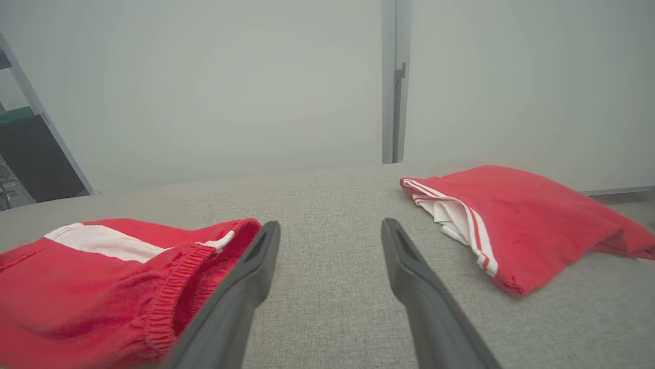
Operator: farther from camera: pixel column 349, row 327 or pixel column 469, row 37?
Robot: pixel column 469, row 37
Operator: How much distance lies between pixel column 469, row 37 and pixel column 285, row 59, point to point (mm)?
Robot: 444
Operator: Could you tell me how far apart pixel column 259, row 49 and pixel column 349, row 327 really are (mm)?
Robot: 621
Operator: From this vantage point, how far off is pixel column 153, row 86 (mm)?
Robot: 626
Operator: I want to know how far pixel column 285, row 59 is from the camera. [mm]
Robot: 614
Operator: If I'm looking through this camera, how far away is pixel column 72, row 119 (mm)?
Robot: 654
